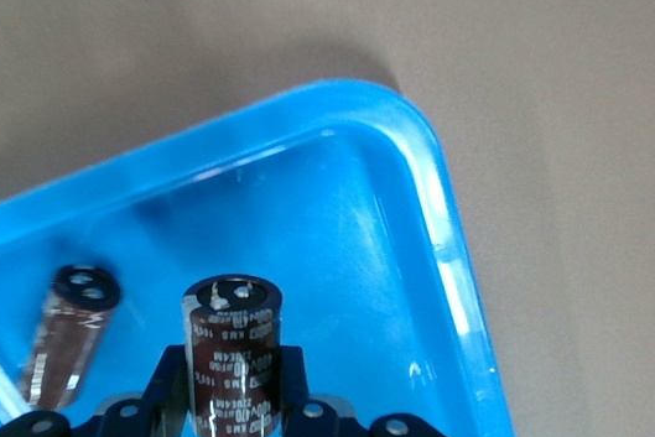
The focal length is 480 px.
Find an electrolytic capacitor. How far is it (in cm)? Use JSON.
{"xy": [232, 353], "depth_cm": 13.7}
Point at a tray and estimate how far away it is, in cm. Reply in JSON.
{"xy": [396, 217], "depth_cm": 18.4}
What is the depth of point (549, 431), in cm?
23.7
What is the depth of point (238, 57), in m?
0.178
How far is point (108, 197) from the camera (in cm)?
16.6
